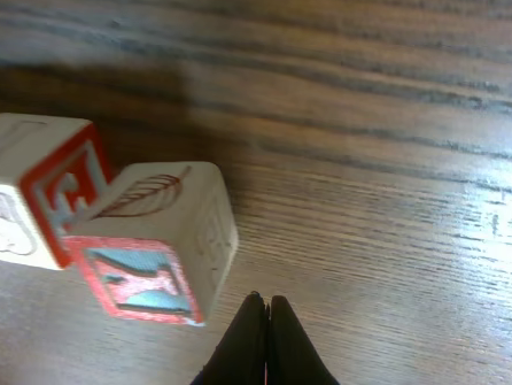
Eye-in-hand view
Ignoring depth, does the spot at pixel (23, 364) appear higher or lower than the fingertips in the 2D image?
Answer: lower
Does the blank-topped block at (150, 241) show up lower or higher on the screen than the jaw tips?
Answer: higher
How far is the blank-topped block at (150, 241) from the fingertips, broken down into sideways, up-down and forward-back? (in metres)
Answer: left: 0.024, then up: 0.026, then back: 0.006
